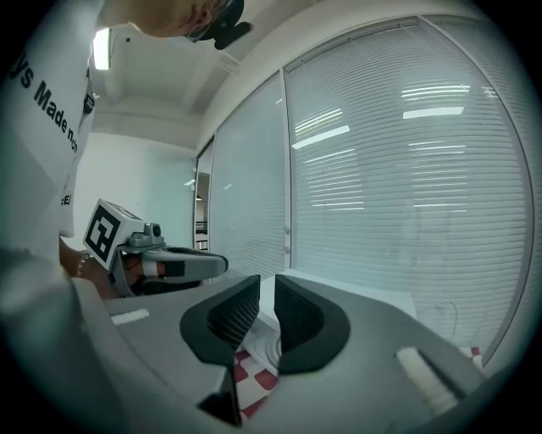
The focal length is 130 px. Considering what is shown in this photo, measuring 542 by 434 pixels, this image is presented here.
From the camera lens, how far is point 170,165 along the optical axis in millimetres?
2323

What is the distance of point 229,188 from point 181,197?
1900 mm

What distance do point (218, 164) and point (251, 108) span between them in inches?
34.09

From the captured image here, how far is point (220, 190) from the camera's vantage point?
1.556m

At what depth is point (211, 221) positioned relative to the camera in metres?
1.756

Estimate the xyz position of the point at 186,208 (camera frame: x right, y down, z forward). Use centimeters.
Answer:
(-192.1, -14.2, 259.1)

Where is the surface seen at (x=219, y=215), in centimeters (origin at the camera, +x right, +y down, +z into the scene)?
(-65.1, 0.7, 154.4)

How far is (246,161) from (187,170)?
2284 millimetres

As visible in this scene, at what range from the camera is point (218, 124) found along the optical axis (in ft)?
5.927

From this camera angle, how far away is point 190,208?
2.643m

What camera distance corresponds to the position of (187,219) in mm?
2608

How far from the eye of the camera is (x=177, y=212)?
2.459 meters

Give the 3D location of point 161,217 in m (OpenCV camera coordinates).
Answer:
(-2.340, 0.047, 2.225)

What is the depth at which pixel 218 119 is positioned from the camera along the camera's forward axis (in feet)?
6.035

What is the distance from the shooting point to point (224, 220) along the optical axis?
56.38 inches

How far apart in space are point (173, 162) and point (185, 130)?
0.962 metres
